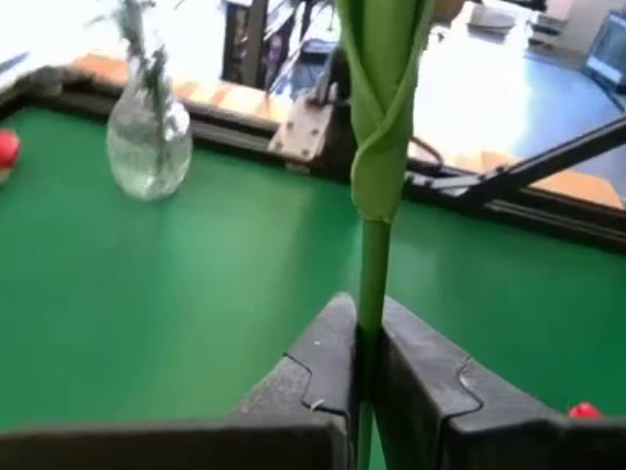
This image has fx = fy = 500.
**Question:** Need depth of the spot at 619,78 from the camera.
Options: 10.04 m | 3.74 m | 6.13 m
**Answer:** 3.74 m

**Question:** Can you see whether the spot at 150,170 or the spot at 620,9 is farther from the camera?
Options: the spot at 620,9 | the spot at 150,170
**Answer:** the spot at 620,9

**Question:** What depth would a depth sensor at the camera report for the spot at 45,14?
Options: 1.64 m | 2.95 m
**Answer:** 2.95 m

